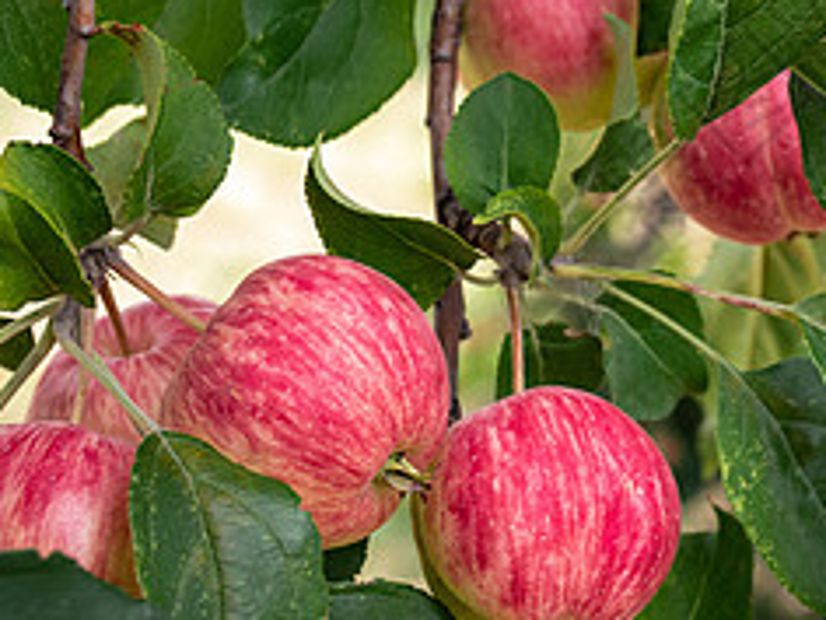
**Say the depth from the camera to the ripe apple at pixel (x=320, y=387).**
548 millimeters

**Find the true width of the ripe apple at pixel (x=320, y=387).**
56 millimeters

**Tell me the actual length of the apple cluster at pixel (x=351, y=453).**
143 millimeters

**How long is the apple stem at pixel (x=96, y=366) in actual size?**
33 millimeters

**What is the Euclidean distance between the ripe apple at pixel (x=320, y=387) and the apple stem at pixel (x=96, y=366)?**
48 millimeters

